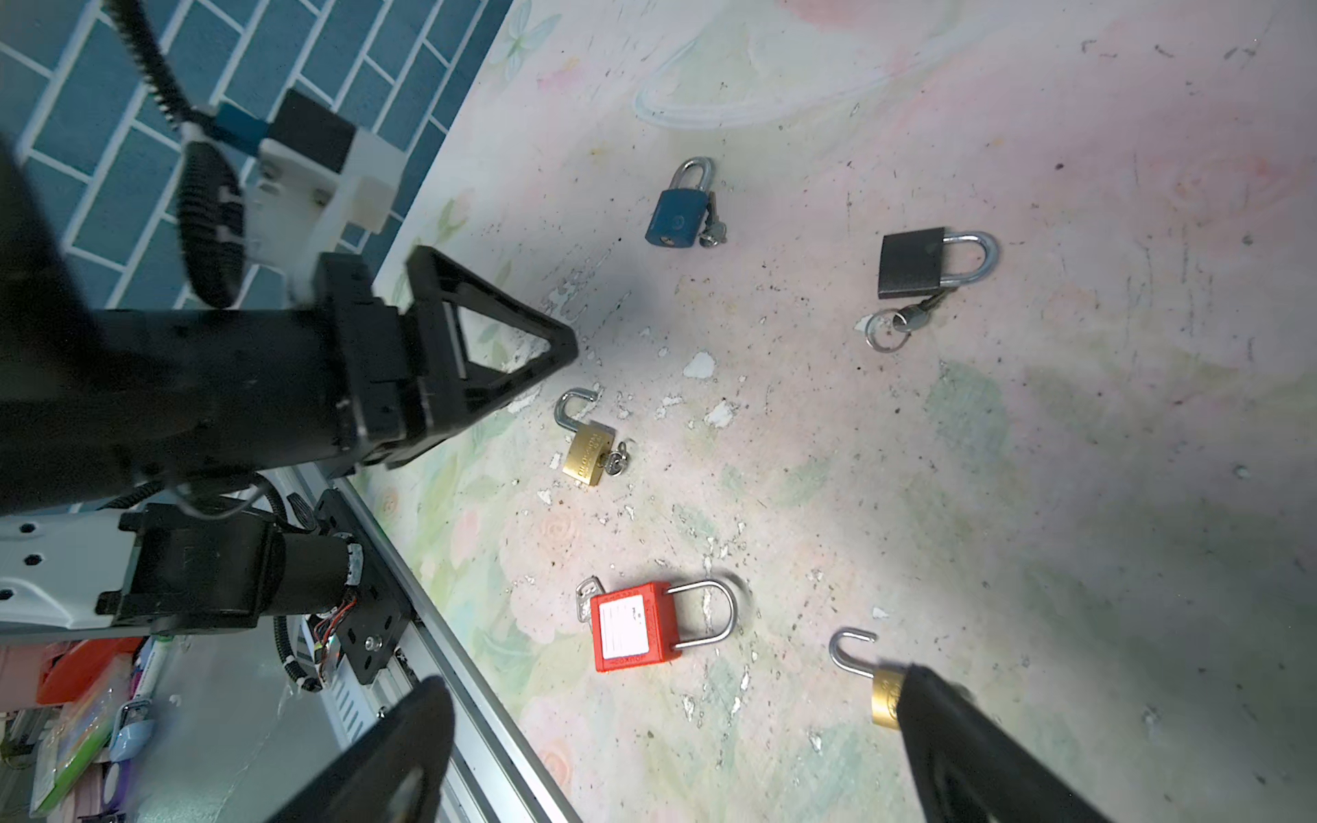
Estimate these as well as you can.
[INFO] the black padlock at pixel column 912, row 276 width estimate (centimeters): 3.2
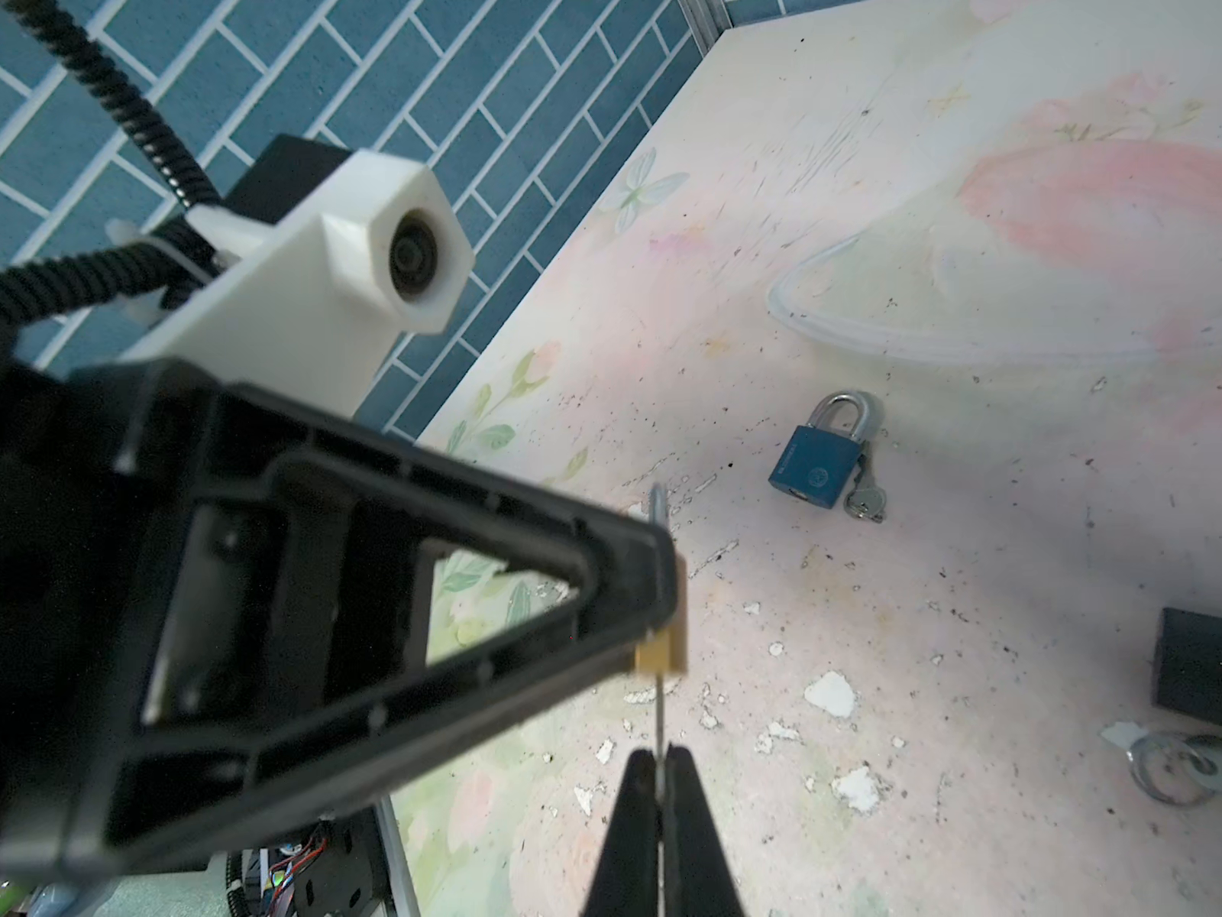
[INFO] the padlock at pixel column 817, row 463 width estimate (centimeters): 3.6
